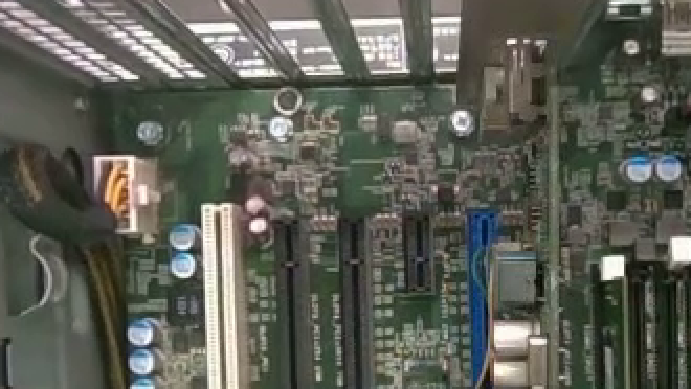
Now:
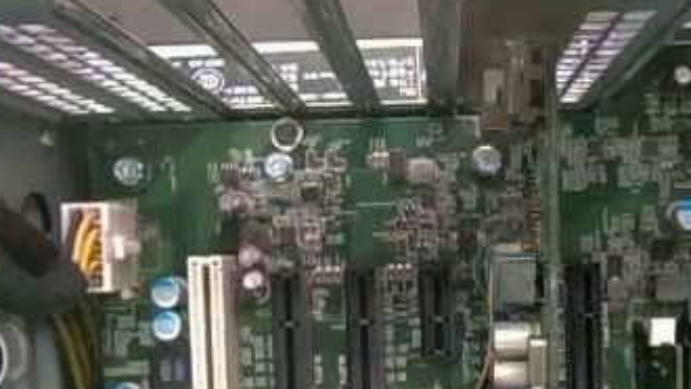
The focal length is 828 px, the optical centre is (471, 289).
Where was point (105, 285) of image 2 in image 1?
[131, 227]
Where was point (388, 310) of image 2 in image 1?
[376, 254]
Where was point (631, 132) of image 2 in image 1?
[588, 99]
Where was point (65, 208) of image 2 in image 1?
[98, 160]
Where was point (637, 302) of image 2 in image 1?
[595, 247]
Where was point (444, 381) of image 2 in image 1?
[426, 316]
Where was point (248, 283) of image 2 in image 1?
[254, 228]
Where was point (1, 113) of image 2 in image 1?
[44, 77]
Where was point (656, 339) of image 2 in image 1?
[608, 275]
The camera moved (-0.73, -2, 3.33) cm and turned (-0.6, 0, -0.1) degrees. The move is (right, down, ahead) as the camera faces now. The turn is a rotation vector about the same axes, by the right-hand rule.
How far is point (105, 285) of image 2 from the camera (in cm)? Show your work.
In image 1: (131, 227)
Lens distortion: small
With the camera's turn undone = (131, 227) rotated by (0.6, 0, 0.1) degrees = (131, 218)
Disparity in y = 218 - 285 = -67 px
Pixels from centre = 218 - 289 = -71 px
Depth = (focal length × move down - pixels from centre × move ahead) / disparity = (828 × (-2) - (-71) × 3.33) / (-67) = (-1656 - (-236.43)) / (-67) = -1419.57 / (-67) = 21.2 cm
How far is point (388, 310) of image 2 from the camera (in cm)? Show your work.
In image 1: (376, 254)
Lens distortion: small
With the camera's turn undone = (376, 254) rotated by (0.6, 0, 0.1) degrees = (376, 245)
Disparity in y = 245 - 310 = -65 px
Pixels from centre = 245 - 289 = -44 px
Depth = (focal length × move down - pixels from centre × move ahead) / disparity = (828 × (-2) - (-44) × 3.33) / (-65) = (-1656 - (-146.52)) / (-65) = -1509.48 / (-65) = 23.2 cm
